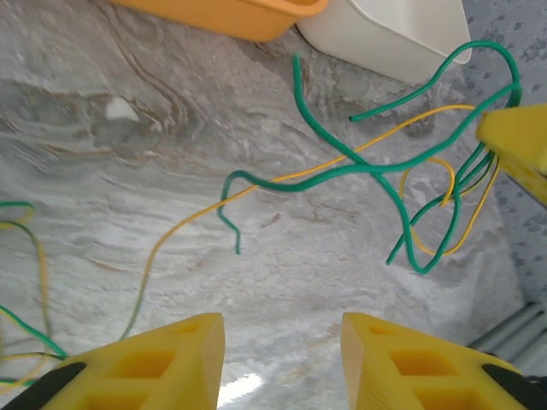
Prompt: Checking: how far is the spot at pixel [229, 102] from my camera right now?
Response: 0.298 meters

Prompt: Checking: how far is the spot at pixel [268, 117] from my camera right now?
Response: 0.321 meters

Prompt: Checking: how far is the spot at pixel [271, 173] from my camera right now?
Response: 0.309 meters

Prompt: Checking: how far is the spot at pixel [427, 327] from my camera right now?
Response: 0.393 meters

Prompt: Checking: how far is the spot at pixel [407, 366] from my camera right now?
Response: 0.071 meters

